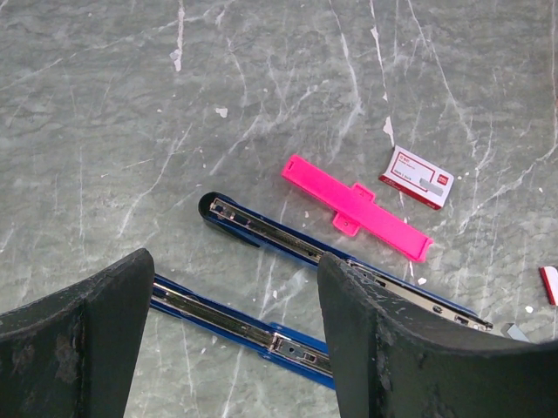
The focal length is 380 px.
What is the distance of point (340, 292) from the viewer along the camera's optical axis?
11.3 cm

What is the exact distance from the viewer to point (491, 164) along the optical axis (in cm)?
42.4

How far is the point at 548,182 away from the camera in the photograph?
0.431 metres

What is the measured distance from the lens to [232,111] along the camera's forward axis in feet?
1.268

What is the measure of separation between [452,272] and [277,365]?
0.638 ft

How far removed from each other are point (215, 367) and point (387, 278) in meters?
0.170

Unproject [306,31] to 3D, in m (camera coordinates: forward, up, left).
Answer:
(0.429, 0.201, -0.030)

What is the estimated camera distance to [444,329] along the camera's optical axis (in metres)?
0.076

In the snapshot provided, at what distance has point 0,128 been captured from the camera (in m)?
0.340

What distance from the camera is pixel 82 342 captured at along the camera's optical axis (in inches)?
3.27

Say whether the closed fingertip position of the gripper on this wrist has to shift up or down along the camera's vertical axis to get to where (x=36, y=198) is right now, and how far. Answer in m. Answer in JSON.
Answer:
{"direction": "up", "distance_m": 0.029}

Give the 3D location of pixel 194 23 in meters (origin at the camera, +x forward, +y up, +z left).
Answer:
(0.406, 0.204, 0.093)

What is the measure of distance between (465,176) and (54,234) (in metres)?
0.414

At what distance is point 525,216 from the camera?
415mm

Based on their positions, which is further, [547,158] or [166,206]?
[547,158]

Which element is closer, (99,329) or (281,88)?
(99,329)

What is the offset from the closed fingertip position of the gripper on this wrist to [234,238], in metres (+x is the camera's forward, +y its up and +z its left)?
(0.204, -0.009, 0.025)

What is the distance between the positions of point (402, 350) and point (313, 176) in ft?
0.971

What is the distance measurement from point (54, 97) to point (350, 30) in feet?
1.079

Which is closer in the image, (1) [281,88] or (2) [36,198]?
(2) [36,198]

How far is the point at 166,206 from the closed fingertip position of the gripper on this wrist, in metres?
0.220

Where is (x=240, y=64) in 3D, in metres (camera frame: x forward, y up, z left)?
(0.402, 0.155, 0.042)

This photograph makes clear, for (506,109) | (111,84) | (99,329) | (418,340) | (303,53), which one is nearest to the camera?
(418,340)

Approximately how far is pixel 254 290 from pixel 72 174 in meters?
0.203

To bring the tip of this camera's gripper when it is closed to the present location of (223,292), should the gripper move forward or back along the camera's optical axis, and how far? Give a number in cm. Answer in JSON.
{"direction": "forward", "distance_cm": 19.0}

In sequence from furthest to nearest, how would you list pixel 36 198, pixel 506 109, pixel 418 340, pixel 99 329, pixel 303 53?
pixel 506 109, pixel 303 53, pixel 36 198, pixel 99 329, pixel 418 340

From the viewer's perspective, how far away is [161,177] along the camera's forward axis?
35.5 cm
